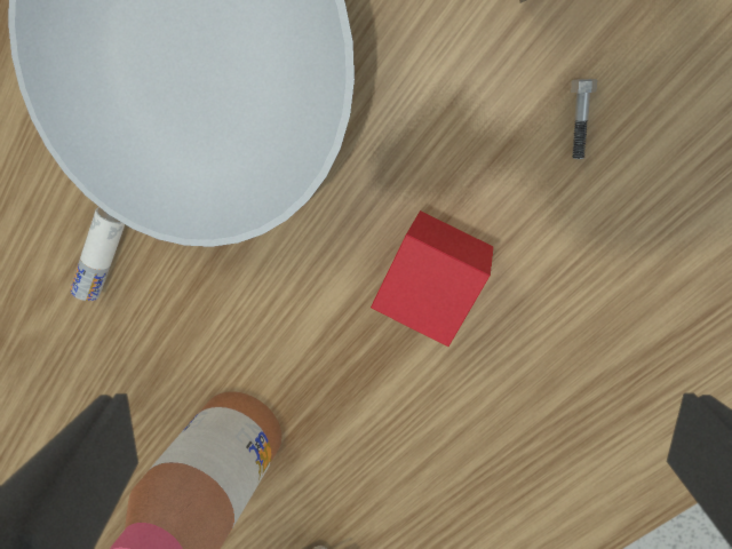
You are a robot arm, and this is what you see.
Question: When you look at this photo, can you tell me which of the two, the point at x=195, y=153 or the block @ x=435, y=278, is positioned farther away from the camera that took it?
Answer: the point at x=195, y=153

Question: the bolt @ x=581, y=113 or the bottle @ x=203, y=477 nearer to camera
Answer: the bolt

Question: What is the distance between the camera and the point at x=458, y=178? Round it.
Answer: 0.24 metres

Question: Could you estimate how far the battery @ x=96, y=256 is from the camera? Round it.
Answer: 0.28 metres

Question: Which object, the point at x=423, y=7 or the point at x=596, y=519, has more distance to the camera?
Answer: the point at x=596, y=519

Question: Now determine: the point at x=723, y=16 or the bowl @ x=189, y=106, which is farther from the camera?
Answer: the bowl @ x=189, y=106

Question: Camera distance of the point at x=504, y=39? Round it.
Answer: 0.22 metres

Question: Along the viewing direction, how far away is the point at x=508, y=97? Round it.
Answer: 0.22 metres

